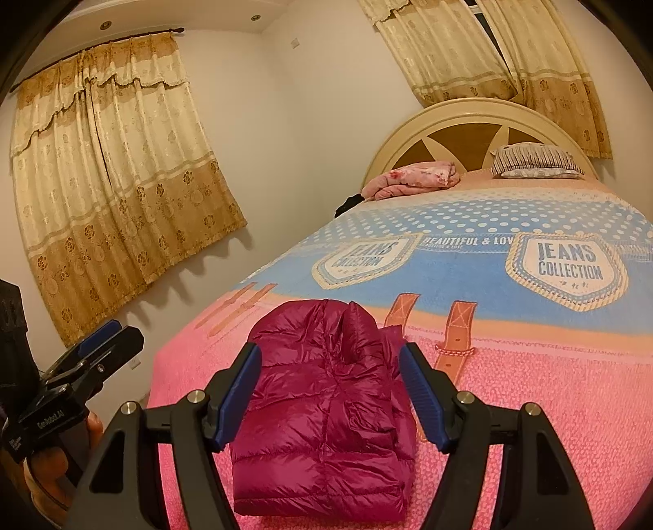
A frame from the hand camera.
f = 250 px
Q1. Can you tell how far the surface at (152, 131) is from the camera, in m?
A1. about 1.09m

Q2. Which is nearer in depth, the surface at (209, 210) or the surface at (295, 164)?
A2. the surface at (209, 210)

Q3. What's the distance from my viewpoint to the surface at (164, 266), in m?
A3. about 1.27m

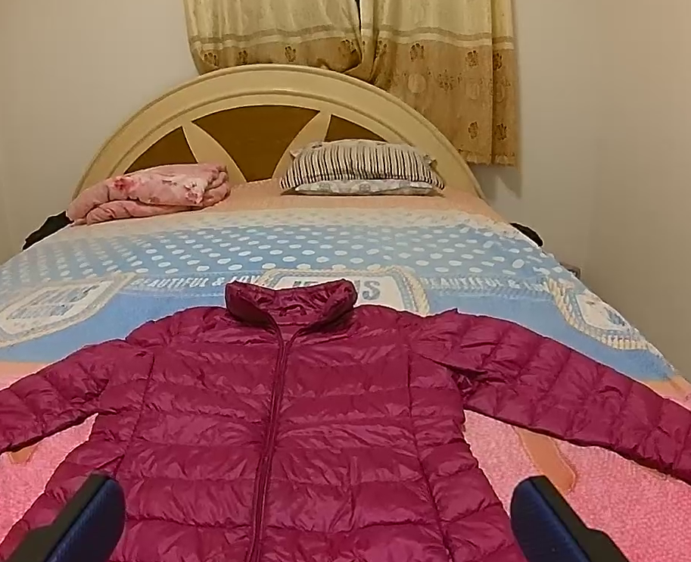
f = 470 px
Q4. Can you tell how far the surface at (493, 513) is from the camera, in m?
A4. about 0.33m

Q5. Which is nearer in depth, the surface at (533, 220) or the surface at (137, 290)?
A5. the surface at (137, 290)

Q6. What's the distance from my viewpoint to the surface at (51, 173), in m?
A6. about 2.01m

